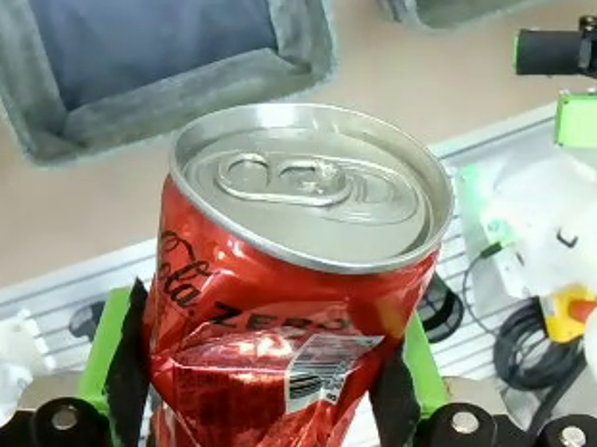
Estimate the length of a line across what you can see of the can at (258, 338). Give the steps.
Actual span ≈ 4.7 cm
Endpoints: (145, 322), (394, 358)
Apparent span = √((394 - 145)² + (358 - 322)²) = 252 px
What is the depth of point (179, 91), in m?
0.639
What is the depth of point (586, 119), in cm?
26.4
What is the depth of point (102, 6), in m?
0.609
